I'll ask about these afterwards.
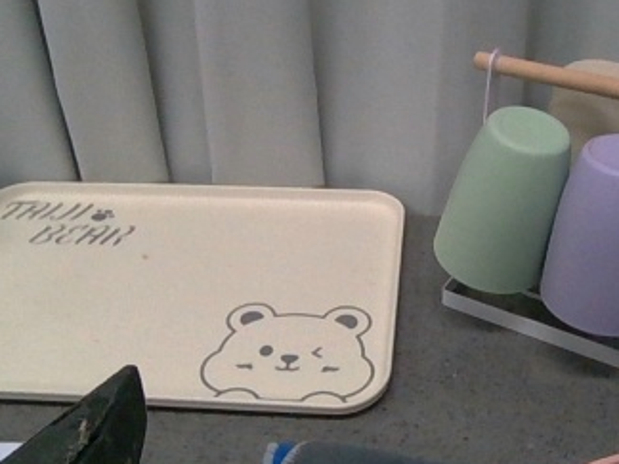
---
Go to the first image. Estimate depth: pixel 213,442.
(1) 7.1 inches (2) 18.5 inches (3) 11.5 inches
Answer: (2)
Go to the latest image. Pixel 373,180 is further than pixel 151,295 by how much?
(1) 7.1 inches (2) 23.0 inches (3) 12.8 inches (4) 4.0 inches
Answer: (4)
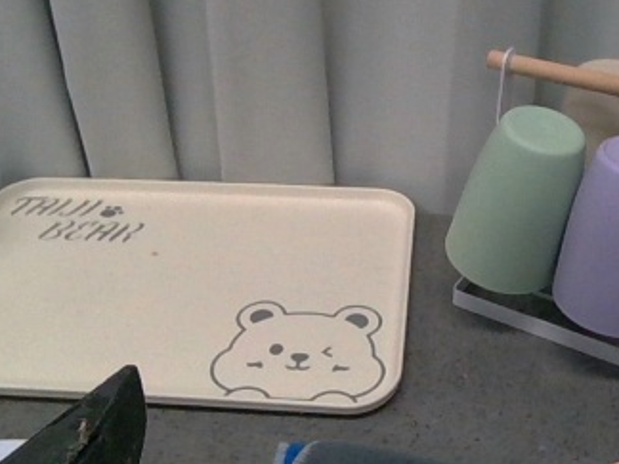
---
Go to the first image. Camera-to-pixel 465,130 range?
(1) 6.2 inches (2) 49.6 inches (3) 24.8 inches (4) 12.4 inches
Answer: (3)
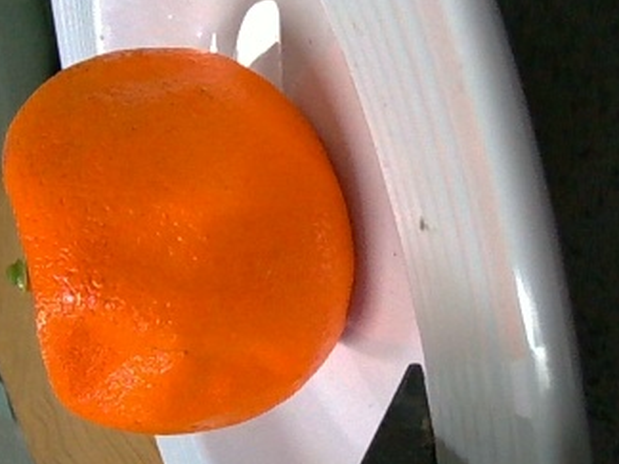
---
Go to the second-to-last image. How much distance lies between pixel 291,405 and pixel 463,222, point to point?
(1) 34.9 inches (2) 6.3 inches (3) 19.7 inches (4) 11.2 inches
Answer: (2)
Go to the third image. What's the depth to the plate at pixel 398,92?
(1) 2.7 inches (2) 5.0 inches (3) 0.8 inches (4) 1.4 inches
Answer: (1)
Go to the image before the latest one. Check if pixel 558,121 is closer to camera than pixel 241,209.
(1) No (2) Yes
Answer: (2)
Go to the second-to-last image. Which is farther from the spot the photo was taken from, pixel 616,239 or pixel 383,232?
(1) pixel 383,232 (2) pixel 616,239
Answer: (1)
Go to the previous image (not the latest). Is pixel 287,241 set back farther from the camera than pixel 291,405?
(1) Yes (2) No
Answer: (1)
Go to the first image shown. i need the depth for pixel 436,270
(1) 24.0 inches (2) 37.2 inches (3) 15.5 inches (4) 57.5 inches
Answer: (1)
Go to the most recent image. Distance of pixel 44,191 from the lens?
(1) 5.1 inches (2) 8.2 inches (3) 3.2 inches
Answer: (1)
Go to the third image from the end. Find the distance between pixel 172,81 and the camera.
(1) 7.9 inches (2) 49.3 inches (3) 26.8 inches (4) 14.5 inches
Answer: (3)
